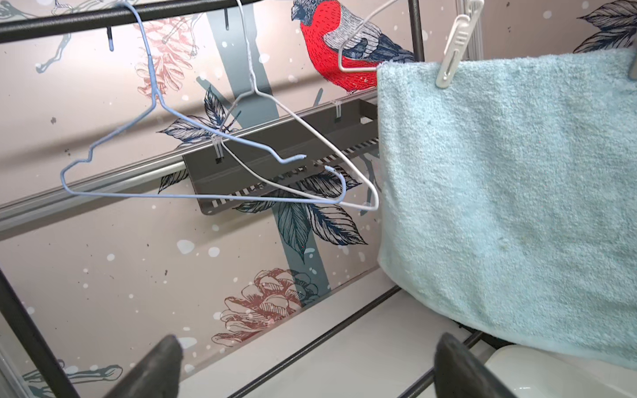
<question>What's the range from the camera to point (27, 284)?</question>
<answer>51.5 cm.</answer>
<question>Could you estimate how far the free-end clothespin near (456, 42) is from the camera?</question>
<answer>Approximately 25.6 cm.</answer>
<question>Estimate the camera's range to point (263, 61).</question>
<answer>62.6 cm, roughly.</answer>
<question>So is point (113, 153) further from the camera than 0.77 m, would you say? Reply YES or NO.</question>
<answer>NO</answer>
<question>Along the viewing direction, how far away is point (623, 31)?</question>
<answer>55.4 cm, roughly.</answer>
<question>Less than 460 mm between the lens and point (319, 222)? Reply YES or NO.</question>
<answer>NO</answer>
